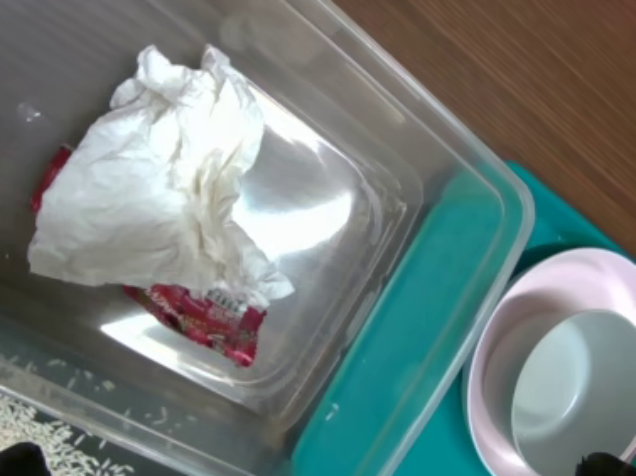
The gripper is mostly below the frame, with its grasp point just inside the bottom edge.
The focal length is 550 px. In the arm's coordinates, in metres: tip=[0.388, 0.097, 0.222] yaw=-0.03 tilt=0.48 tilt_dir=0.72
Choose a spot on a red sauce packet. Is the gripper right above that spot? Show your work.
Red sauce packet: pixel (213, 319)
Spot straight below the gripper: (174, 297)
Offset right in the image ≈ 0.019 m
Offset up in the image ≈ -0.012 m
Image right, in the arm's axes = (cos(yaw), sin(yaw)) = (cos(-0.03), sin(-0.03)) = (1.000, -0.030)
Image up, in the arm's axes = (-sin(yaw), cos(yaw)) = (0.030, 1.000)
Move = offset right · image right + offset up · image up = 0.019 · (1.000, -0.030) + (-0.012) · (0.030, 1.000) = (0.019, -0.013) m
Goal = tip + move = (0.388, 0.097) + (0.019, -0.013) = (0.407, 0.084) m
Length of the move = √(0.019² + (-0.013)²) = 0.023 m
Lined up (within 0.02 m)? 0.023 ≥ 0.02, so no
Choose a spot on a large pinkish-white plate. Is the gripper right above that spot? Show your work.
Large pinkish-white plate: pixel (587, 279)
Spot straight below the gripper: (174, 297)
Offset right in the image ≈ 0.295 m
Offset up in the image ≈ -0.005 m (measured parallel to the ground, though from here the point appears above the landing spot)
Image right, in the arm's axes = (cos(yaw), sin(yaw)) = (cos(-0.03), sin(-0.03)) = (1.000, -0.030)
Image up, in the arm's axes = (-sin(yaw), cos(yaw)) = (0.030, 1.000)
Move = offset right · image right + offset up · image up = 0.295 · (1.000, -0.030) + (-0.005) · (0.030, 1.000) = (0.295, -0.014) m
Goal = tip + move = (0.388, 0.097) + (0.295, -0.014) = (0.683, 0.083) m
Length of the move = √(0.295² + (-0.014)²) = 0.295 m
Lined up (within 0.02 m)? 0.295 ≥ 0.02, so no
